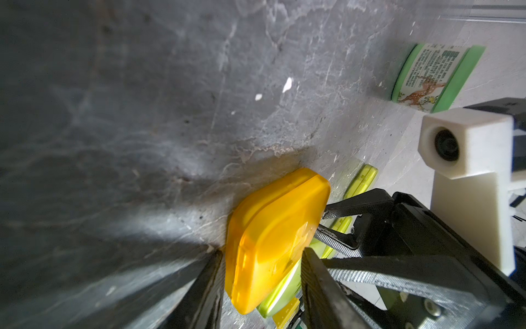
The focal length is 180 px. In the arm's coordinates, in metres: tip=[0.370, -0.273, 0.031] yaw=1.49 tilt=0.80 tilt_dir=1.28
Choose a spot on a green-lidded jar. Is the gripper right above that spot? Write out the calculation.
Green-lidded jar: at (439, 66)
Spot straight below the gripper: (262, 261)
Error right in the image ≈ 0.219 m
Error up in the image ≈ 0.060 m
Image right, in the arm's axes = (cos(yaw), sin(yaw)) = (cos(1.49), sin(1.49)) = (0.081, 0.997)
Image up, in the arm's axes = (-sin(yaw), cos(yaw)) = (-0.997, 0.081)
Move = error right × image right + error up × image up = 0.219 × (0.081, 0.997) + 0.060 × (-0.997, 0.081) = (-0.042, 0.223) m
New position = tip + move = (0.370, -0.273) + (-0.042, 0.223) = (0.328, -0.050) m
Distance to move = √((-0.042)² + 0.223²) = 0.227 m
Lined up (within 0.02 m)? 0.227 ≥ 0.02, so no
